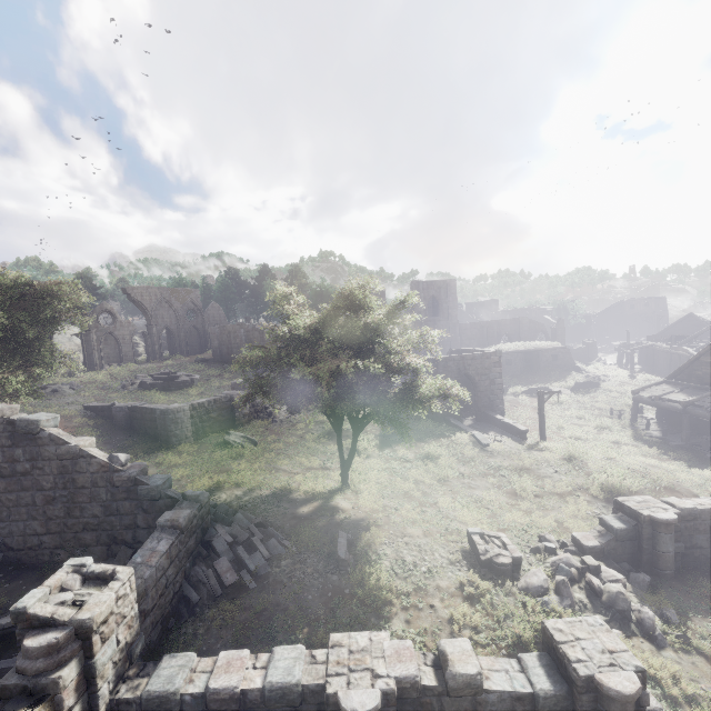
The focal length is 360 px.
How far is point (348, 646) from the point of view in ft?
24.2

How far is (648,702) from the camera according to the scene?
257 inches

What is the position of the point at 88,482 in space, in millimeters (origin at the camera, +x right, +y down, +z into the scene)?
(-8484, 4039, 11289)

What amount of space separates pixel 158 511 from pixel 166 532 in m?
1.79

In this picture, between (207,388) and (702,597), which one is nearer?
(702,597)

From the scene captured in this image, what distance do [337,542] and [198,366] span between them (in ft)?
118

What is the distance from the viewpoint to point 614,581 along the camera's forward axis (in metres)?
10.5

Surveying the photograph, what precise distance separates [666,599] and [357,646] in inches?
382

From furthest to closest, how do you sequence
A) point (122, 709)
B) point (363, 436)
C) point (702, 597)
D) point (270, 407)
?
point (270, 407), point (363, 436), point (702, 597), point (122, 709)

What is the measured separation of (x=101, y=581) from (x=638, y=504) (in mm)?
15754

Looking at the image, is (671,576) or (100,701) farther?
(671,576)

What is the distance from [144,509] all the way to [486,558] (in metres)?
11.1

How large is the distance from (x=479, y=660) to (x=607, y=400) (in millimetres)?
32555

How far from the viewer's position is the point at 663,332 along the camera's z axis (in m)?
45.2

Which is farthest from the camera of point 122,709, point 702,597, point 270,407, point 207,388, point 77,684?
point 207,388

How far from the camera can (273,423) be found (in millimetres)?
26031

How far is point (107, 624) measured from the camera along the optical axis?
6645 mm

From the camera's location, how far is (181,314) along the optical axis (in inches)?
1991

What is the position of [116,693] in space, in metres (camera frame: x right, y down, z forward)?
(-4.50, 6.35, 6.68)

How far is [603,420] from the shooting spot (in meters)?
27.0

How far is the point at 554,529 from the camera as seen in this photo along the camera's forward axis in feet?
46.0

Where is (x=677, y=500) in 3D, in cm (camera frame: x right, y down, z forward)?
(1119, 504, 1237)
